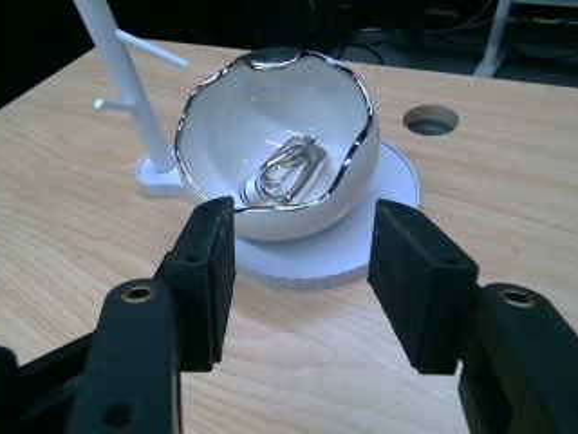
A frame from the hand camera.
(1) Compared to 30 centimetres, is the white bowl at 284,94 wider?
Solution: No.
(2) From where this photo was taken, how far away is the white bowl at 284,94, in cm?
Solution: Approx. 30.7 centimetres.
